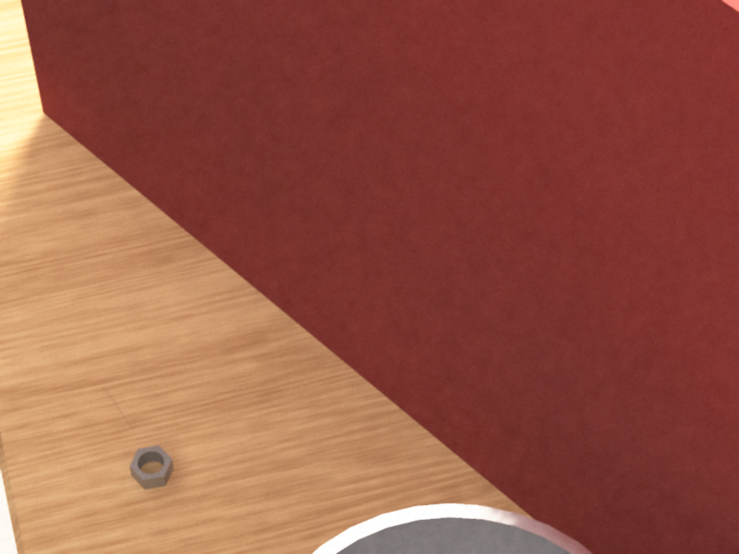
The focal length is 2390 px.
The depth at the nut at [148, 457] is 620 mm.
The depth at pixel [544, 123] is 487 mm.
Measured from the camera, the farther of pixel [44, 27] and pixel [593, 209] is pixel [44, 27].
Pixel [622, 484] has a depth from the camera of 560 mm.
Pixel [443, 260] has a depth from the camera of 558 mm.
